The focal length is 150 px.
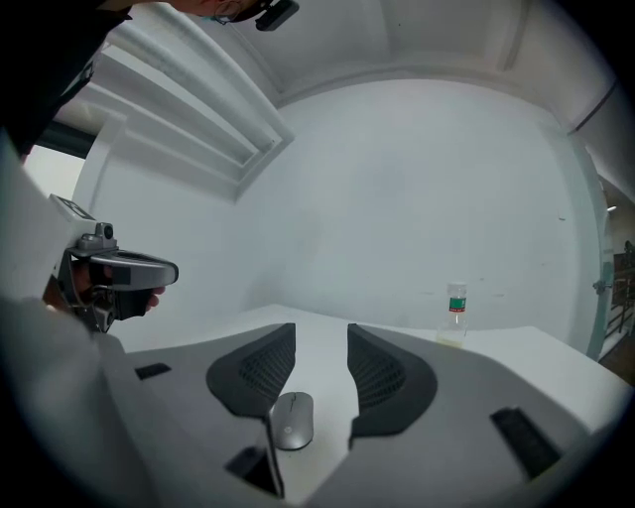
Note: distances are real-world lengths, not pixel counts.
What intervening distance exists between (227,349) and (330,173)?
843 mm

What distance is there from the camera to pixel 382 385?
0.06 metres

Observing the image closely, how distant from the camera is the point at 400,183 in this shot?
24.51 inches

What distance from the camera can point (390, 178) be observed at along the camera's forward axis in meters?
0.64

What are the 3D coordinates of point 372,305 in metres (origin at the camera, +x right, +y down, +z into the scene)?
(0.244, 0.249, 0.649)

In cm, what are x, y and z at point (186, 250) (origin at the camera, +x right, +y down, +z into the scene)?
(-69.1, -0.3, 62.4)

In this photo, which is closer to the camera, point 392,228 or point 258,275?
point 392,228

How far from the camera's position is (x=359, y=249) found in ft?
2.25

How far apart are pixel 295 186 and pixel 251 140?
465 millimetres

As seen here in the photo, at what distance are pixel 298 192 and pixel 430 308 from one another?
2.906 feet

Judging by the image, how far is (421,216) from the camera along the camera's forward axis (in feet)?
1.92

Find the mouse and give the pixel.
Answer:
(291, 419)

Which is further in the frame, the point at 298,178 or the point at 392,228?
the point at 298,178

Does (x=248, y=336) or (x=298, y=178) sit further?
(x=298, y=178)

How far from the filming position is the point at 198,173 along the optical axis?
0.67 metres

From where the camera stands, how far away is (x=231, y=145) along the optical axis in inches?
30.66

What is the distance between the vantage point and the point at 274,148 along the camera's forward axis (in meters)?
0.90

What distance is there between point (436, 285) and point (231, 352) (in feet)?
2.43
